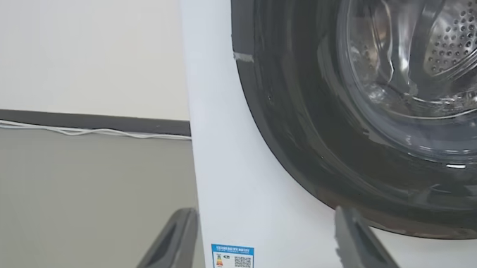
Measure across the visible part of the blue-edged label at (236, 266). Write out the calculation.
Real span ≈ 6.7 cm
Endpoints: (213, 265), (253, 267)
Span in the image = √((253 − 213)² + (267 − 265)²) = 40 px
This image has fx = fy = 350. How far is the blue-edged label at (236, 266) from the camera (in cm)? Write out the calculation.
Depth = focal length × real span ÷ span in the image = 350 × 6.7 ÷ 40 = 58.6 cm
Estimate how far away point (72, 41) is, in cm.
92.0
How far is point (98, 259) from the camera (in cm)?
68.4
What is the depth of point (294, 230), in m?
0.512
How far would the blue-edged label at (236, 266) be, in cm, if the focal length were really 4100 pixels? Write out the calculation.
Depth = focal length × real span ÷ span in the image = 4100 × 6.7 ÷ 40 = 686.8 cm
